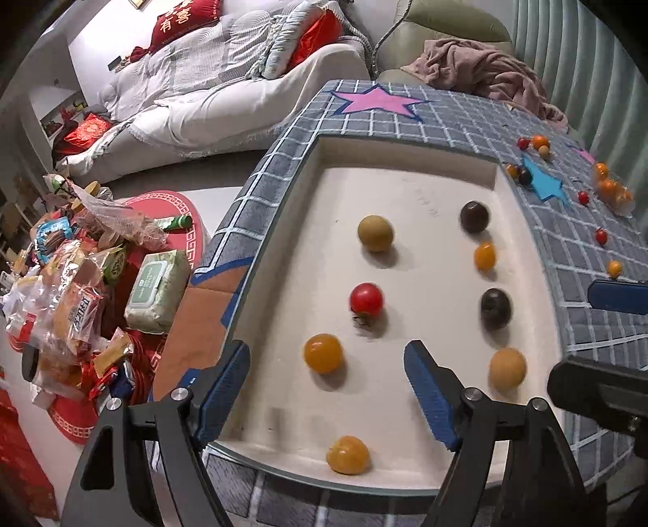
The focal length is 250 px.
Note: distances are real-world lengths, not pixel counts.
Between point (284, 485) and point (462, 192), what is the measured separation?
0.291 meters

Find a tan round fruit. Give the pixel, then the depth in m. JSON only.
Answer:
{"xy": [507, 368], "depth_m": 0.110}

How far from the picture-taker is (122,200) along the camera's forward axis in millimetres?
1314

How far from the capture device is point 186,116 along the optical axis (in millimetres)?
901

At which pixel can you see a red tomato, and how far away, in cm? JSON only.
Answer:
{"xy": [367, 299], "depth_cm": 14.6}

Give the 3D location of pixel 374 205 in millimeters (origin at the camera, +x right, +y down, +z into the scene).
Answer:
(43, -65, 216)

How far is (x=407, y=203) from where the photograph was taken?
0.215 metres

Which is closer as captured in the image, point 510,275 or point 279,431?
point 279,431

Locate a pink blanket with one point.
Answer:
[486,69]

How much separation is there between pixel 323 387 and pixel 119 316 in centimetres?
43.3

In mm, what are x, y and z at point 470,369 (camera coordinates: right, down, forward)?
(93, 59, 134)

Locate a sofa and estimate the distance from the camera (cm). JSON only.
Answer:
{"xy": [227, 93], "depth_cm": 84.9}

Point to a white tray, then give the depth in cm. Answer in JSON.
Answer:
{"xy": [405, 191], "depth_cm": 22.5}

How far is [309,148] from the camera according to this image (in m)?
0.229

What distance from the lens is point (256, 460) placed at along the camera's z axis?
96mm

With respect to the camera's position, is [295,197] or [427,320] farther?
[295,197]

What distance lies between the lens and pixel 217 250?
0.196m

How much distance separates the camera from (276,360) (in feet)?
0.491

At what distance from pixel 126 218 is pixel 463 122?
71.7 cm

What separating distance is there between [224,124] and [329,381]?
118.8cm

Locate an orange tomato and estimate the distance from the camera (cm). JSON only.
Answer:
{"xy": [323, 353], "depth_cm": 13.2}

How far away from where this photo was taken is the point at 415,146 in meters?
0.230

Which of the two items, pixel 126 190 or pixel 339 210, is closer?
pixel 339 210
